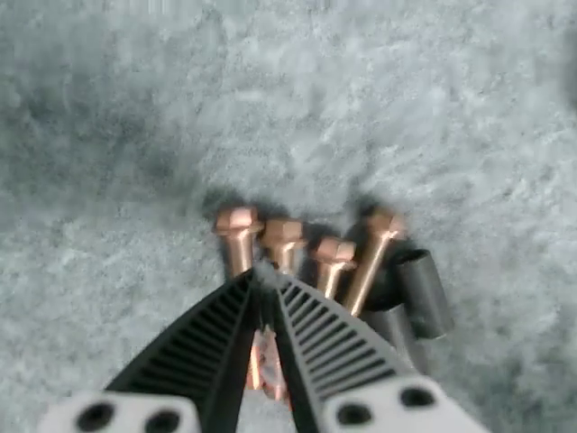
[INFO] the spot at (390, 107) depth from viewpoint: 172 mm.
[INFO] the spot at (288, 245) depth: 155 mm.
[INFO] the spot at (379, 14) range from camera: 172 mm.
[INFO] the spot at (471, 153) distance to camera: 177 mm.
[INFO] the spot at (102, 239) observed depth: 157 mm.
